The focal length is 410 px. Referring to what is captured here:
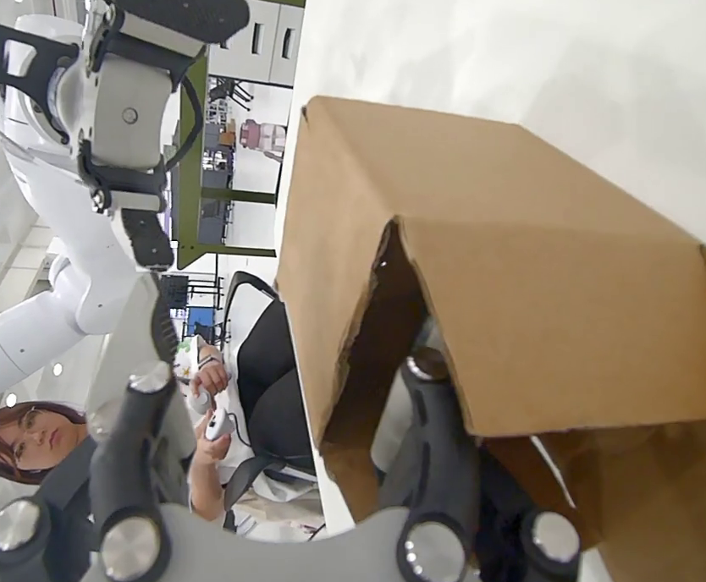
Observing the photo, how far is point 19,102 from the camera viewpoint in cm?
23.9

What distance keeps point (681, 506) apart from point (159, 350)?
0.427 ft

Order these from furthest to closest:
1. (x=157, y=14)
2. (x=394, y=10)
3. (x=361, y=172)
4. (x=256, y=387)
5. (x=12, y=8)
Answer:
(x=12, y=8), (x=256, y=387), (x=394, y=10), (x=157, y=14), (x=361, y=172)

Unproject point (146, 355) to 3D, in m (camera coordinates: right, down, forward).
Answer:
(-0.049, 0.015, 0.091)

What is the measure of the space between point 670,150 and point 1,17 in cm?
696.7

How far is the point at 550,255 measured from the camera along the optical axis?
0.285 ft

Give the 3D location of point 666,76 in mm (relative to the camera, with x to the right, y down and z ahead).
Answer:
(80, -55, 103)

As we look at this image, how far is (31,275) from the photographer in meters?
4.670

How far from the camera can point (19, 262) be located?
473.9 centimetres

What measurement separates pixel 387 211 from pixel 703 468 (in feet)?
0.306

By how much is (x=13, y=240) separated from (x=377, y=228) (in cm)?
673.7

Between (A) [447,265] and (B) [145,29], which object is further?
(B) [145,29]

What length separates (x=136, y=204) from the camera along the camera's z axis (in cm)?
19.6

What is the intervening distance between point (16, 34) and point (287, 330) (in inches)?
25.70

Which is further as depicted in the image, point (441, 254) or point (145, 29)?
point (145, 29)

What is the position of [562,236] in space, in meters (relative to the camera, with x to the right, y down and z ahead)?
(0.045, -0.012, 0.090)

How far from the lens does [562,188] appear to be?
0.356 feet

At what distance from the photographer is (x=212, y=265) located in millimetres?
5540

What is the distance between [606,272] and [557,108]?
7.6cm

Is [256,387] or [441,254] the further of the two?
[256,387]

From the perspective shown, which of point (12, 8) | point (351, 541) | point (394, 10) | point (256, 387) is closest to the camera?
point (351, 541)

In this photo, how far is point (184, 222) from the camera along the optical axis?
0.949 meters

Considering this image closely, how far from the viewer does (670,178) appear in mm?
104
